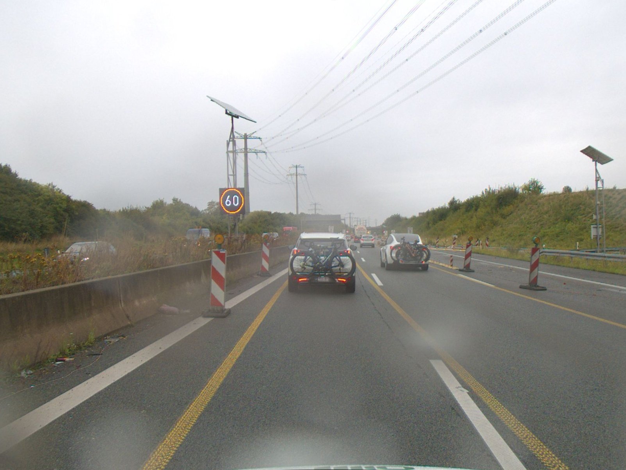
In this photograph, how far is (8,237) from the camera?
61638mm

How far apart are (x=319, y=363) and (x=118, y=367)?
2296mm

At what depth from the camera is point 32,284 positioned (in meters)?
9.40

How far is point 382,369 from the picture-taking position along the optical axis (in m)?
7.26

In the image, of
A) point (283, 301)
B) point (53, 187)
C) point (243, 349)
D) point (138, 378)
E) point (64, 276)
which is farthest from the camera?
point (53, 187)

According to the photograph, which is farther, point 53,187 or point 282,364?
point 53,187

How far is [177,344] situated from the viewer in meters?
8.94

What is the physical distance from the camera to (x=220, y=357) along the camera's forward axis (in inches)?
314

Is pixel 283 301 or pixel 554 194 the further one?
pixel 554 194

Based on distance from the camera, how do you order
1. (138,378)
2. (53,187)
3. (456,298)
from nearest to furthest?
(138,378), (456,298), (53,187)

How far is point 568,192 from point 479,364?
74752mm

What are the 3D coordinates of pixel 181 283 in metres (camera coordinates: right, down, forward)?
(-2.91, 1.01, 14.05)

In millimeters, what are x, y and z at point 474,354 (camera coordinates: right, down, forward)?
(2093, 1475, 8149)

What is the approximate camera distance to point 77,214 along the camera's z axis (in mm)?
72236

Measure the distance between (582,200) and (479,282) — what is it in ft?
183

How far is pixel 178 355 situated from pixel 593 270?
953 inches

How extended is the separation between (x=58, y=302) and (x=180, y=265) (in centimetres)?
609

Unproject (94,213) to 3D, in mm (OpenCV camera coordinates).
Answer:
(-25962, -2486, 75927)

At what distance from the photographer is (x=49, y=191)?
234 feet

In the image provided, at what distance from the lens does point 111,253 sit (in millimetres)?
13177

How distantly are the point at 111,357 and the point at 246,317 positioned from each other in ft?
13.7

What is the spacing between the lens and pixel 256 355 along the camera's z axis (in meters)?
8.09
